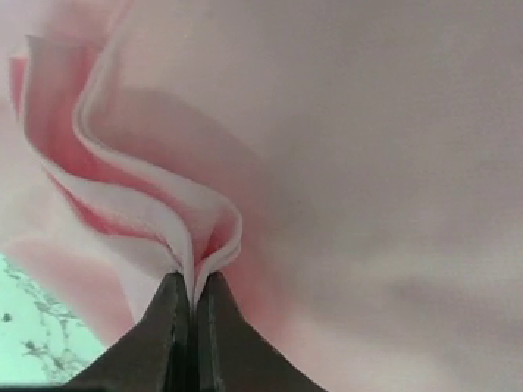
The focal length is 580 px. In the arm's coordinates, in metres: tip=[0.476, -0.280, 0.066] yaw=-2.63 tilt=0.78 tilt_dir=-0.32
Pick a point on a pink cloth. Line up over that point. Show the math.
Pink cloth: pixel (359, 84)
Where the gripper would land: (240, 252)
Offset right in the picture ≈ 0.030 m
Offset up in the picture ≈ 0.050 m
Picture right, in the arm's axes = (cos(yaw), sin(yaw)) = (cos(-2.63), sin(-2.63)) = (-0.872, -0.490)
Picture up, in the arm's axes = (-sin(yaw), cos(yaw)) = (0.490, -0.872)
Move = offset right × picture right + offset up × picture up = 0.030 × (-0.872, -0.490) + 0.050 × (0.490, -0.872) = (-0.002, -0.058) m
Target = tip + move = (0.476, -0.280) + (-0.002, -0.058) = (0.474, -0.338) m
Distance to move = √((-0.002)² + (-0.058)²) = 0.058 m
Lined up already (within 0.02 m)? 0.058 ≥ 0.02, so no
